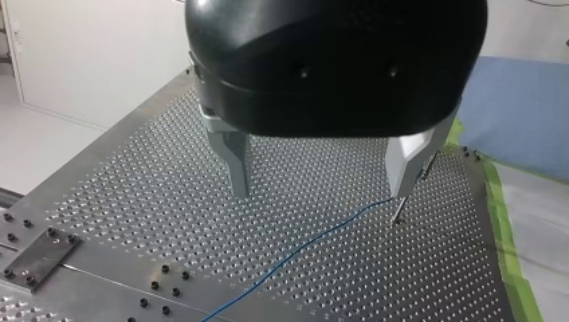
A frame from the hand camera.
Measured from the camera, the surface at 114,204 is 65.9 cm away.
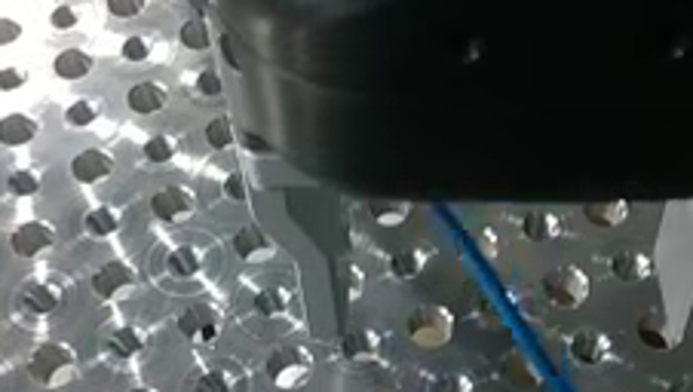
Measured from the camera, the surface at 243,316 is 18.6 cm away.
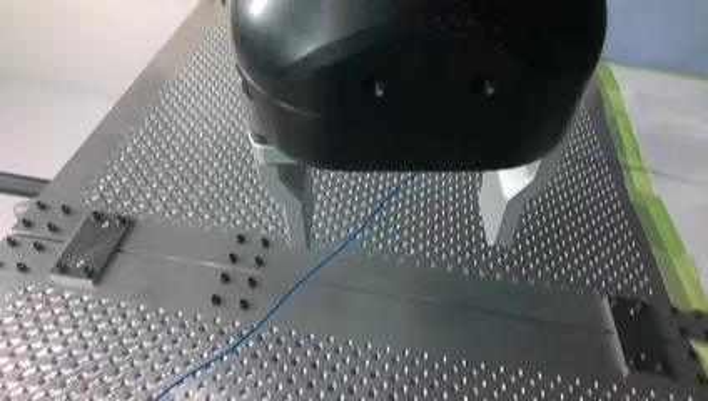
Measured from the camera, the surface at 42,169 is 166.4 cm away.
